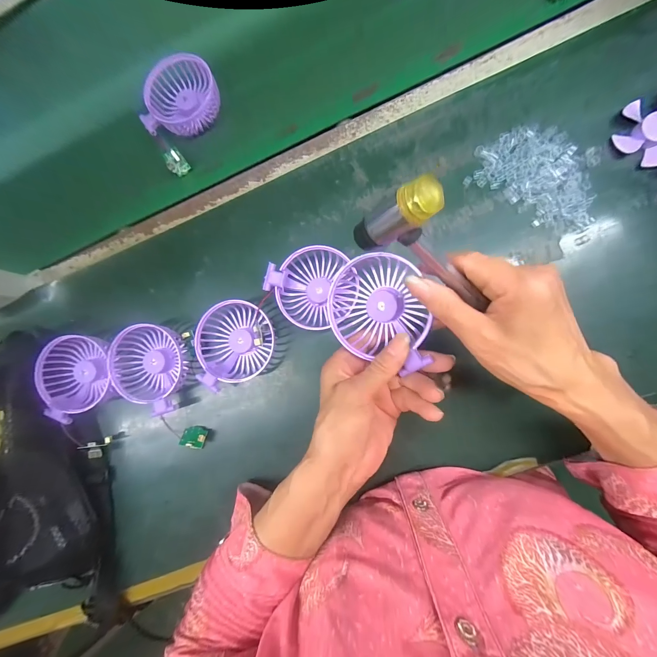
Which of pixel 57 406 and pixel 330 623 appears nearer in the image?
pixel 330 623

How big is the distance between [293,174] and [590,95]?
1.095 ft

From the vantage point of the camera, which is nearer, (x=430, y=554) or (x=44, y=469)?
(x=430, y=554)

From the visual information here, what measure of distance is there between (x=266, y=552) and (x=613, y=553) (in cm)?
24.8

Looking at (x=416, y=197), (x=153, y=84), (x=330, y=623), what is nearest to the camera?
(x=416, y=197)

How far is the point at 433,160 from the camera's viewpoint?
1.073 feet

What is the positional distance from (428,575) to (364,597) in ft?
0.15

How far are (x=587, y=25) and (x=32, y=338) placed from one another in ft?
2.39

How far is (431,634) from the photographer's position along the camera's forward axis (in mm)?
171

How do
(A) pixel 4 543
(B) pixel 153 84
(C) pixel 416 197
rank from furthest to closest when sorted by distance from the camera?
(B) pixel 153 84, (A) pixel 4 543, (C) pixel 416 197

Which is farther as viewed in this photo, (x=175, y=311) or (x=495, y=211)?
(x=175, y=311)

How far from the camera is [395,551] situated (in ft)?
0.72

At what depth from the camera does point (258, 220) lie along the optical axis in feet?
1.15

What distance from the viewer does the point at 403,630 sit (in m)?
0.18

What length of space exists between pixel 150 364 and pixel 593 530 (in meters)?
0.44

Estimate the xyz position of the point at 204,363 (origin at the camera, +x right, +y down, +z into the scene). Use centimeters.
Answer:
(-13.8, 3.9, 31.9)

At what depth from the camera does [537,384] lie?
0.593 feet

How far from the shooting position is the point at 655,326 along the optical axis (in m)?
0.30

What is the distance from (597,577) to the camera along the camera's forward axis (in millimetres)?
175

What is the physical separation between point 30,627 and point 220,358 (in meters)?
0.43

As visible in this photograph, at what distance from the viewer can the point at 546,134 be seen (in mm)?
308

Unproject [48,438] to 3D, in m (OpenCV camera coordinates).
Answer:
(-0.326, 0.128, 0.335)

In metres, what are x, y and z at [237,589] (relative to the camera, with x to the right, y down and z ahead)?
(-0.075, 0.214, 0.236)
